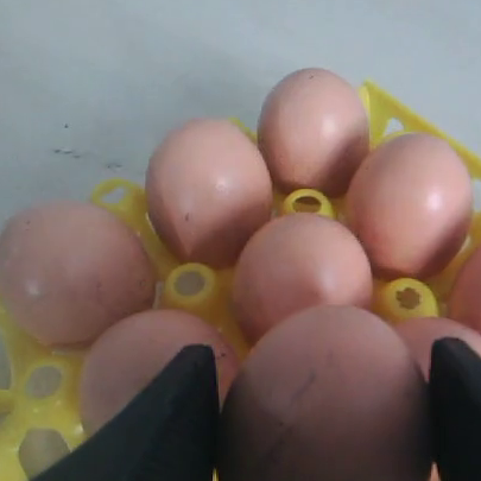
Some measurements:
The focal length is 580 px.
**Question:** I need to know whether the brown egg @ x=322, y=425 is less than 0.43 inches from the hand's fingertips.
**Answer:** nope

